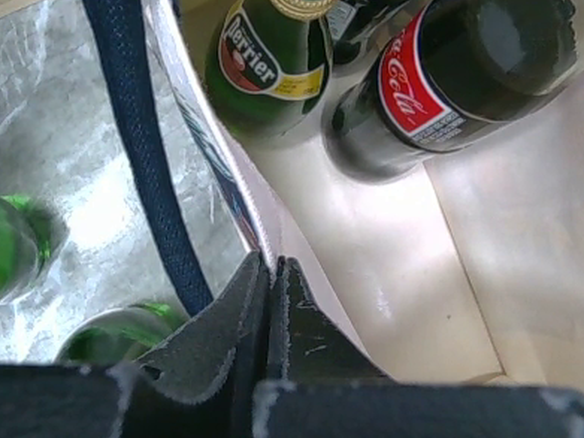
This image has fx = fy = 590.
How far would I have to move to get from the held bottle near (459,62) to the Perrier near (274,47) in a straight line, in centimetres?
8.1
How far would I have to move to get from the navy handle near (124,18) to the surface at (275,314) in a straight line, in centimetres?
8.2
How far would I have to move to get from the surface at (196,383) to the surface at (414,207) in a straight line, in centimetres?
34.1
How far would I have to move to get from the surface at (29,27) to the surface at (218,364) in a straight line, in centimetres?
35.4
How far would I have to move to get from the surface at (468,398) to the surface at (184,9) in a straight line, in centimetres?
35.6
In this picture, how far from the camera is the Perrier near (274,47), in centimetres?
24.6
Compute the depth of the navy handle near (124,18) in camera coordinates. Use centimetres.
13.8
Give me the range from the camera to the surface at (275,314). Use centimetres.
10.3
